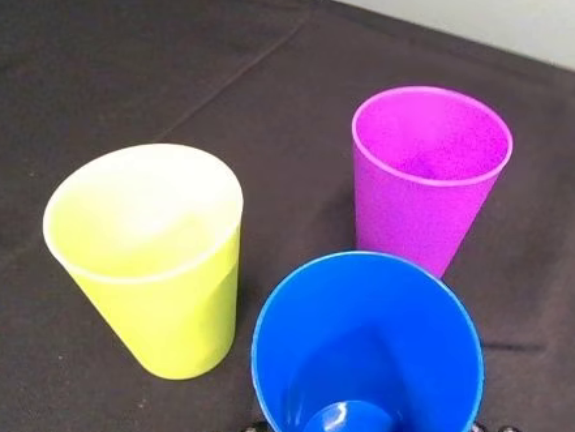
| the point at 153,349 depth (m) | 0.19 |
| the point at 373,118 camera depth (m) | 0.22 |
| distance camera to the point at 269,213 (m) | 0.29 |
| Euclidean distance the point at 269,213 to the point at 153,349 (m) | 0.11 |
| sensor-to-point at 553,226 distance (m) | 0.28 |
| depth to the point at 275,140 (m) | 0.33 |
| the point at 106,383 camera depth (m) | 0.22 |
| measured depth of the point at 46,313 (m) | 0.24 |
